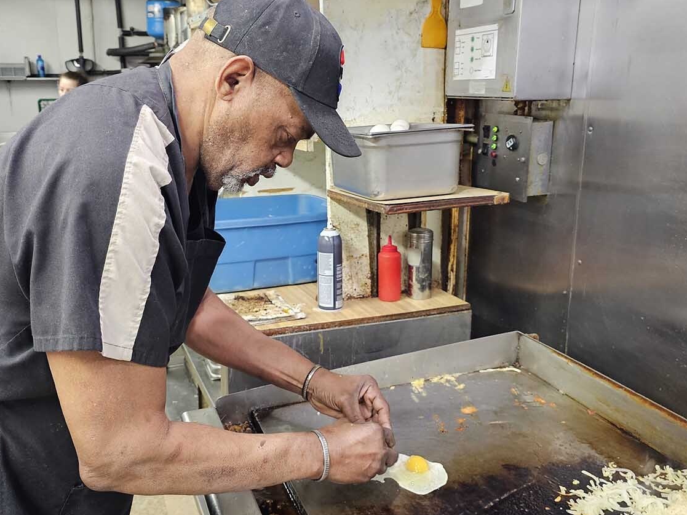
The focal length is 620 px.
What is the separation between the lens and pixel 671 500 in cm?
123

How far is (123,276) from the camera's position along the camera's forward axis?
81cm

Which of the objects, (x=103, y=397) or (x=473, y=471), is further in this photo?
(x=473, y=471)

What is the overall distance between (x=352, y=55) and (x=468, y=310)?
99 centimetres

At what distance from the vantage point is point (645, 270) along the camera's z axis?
1.64 metres

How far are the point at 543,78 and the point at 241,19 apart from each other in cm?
106

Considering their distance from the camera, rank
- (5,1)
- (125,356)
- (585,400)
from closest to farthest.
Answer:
1. (125,356)
2. (585,400)
3. (5,1)

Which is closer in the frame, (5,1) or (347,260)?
(347,260)

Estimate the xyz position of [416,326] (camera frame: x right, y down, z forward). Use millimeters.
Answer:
(253, 239, 2174)

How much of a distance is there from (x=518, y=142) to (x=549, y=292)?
0.48 meters

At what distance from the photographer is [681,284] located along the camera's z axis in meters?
1.55

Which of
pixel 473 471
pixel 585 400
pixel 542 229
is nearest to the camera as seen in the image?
pixel 473 471

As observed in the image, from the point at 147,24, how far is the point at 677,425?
619 centimetres

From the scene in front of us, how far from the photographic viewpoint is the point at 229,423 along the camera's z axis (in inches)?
58.3

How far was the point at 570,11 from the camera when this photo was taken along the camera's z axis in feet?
5.75

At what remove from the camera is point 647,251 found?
5.35 feet

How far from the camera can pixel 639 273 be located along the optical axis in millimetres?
1660

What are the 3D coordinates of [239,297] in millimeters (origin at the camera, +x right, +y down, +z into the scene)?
(-400, 152, 2340)

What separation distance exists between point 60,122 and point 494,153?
5.06 feet

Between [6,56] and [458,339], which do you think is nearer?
[458,339]

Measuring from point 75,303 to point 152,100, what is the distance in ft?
1.12

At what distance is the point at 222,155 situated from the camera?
108 cm

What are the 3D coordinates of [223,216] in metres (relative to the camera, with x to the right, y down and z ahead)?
(-0.58, -0.20, 2.94)
